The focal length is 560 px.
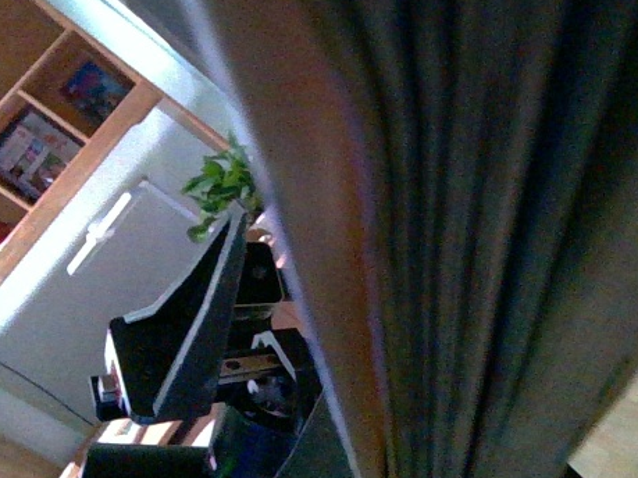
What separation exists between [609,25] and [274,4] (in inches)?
1.54

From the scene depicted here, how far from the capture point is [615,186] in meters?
0.07

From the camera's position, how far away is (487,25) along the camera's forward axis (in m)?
0.06

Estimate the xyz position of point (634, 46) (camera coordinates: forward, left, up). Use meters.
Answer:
(0.062, -0.037, 0.023)

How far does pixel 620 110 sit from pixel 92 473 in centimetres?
28.2

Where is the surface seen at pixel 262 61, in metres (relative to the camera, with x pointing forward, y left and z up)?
(0.064, 0.007, 0.021)

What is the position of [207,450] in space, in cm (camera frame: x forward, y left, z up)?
(28.2, 5.5, -10.5)

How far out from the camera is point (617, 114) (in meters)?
0.06

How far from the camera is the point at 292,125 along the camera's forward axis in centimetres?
6.6

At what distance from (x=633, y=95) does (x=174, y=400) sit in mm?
204

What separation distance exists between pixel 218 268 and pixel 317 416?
143mm

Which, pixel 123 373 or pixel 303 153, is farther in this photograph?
pixel 123 373

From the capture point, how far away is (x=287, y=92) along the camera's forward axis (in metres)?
0.07

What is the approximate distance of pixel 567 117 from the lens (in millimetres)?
64

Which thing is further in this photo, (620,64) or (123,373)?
(123,373)

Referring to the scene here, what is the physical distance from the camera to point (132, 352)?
0.24 m

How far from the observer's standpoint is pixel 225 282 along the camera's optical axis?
0.697ft

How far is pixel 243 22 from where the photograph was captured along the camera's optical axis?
0.06 meters

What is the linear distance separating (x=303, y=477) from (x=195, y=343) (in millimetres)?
158
